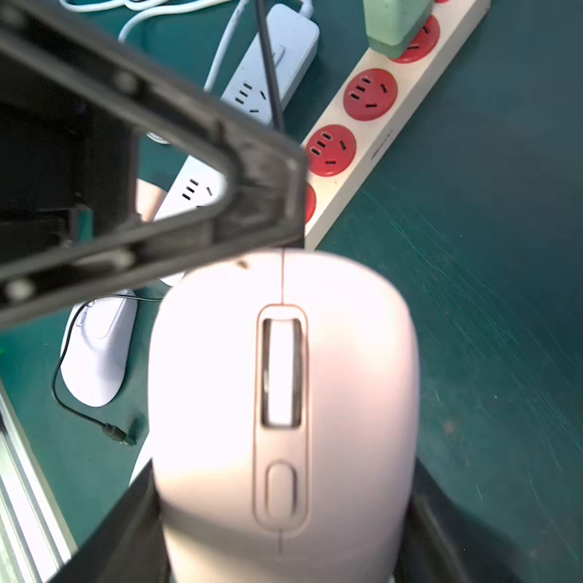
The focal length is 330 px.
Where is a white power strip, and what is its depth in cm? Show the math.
Location: (464, 21)
Edge pixels: (343, 84), (402, 127)
Size in the image = √((402 − 343)² + (127 − 84)²) = 73 px
True size ≈ 5.0 cm
Depth = focal length × true size ÷ size in the image = 330 × 5.0 ÷ 73 = 22.6 cm
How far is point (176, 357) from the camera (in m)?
0.068
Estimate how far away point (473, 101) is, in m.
0.232
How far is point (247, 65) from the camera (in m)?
0.267
